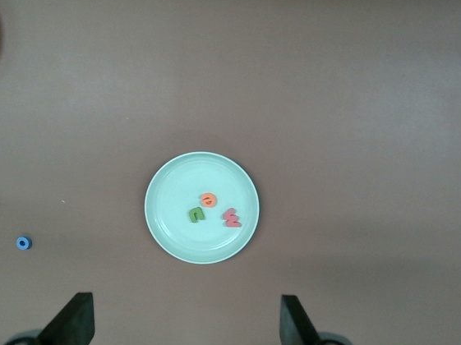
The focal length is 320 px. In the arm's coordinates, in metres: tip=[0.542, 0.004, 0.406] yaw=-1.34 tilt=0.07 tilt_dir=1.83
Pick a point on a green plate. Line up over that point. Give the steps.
Green plate: at (172, 186)
Spot straight below the gripper: (219, 192)
Gap right in the image ~ -0.083 m
Gap up in the image ~ 0.012 m
Image right, in the arm's axes = (cos(yaw), sin(yaw)) = (cos(-1.34), sin(-1.34)) = (0.229, -0.973)
Image up, in the arm's axes = (-sin(yaw), cos(yaw)) = (0.973, 0.229)
Move = gap right * image right + gap up * image up = -0.083 * (0.229, -0.973) + 0.012 * (0.973, 0.229) = (-0.007, 0.084) m
New position = tip + move = (0.542, 0.004) + (-0.007, 0.084) = (0.535, 0.088) m
Distance to move = sqrt((-0.007)**2 + 0.084**2) = 0.084 m
Lined up before moving (within 0.02 m)? 0.084 >= 0.02, so no
